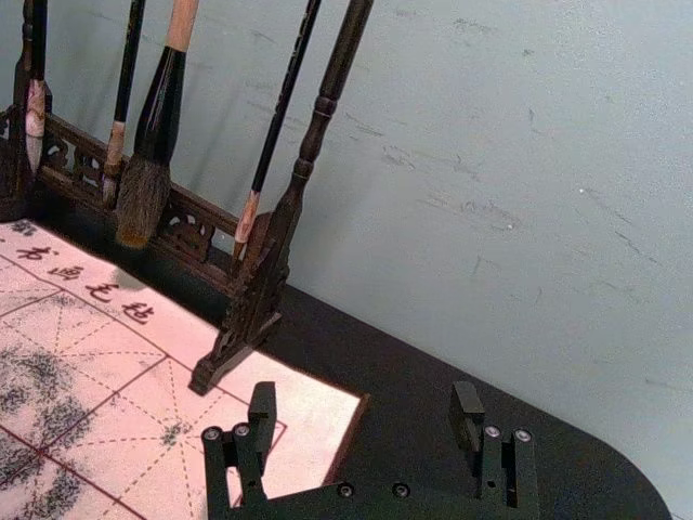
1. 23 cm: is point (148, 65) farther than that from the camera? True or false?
True
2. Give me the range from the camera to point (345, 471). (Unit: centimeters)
27.5 cm from the camera.
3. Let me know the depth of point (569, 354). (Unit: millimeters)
Roughly 387 mm.
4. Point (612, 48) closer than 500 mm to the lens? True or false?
True
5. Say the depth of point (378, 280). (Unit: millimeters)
About 421 mm.
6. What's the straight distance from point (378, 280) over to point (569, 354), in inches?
I get 7.4 in.
